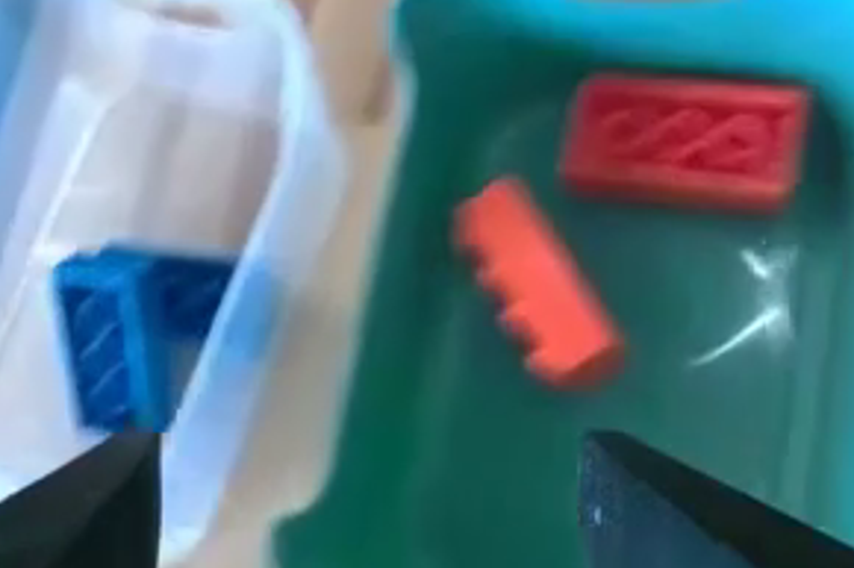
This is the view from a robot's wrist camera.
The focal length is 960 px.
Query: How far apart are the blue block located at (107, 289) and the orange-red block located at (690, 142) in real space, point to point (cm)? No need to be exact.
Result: It's about 19 centimetres.
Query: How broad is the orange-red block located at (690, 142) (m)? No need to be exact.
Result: Looks like 0.04 metres.
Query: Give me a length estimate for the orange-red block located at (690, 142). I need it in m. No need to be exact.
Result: 0.07 metres, roughly.
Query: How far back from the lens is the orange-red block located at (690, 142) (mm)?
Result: Looks like 293 millimetres.
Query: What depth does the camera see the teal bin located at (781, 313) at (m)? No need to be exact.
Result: About 0.29 metres from the camera.
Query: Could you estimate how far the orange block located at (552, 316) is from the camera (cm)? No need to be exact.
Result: 28 centimetres, roughly.
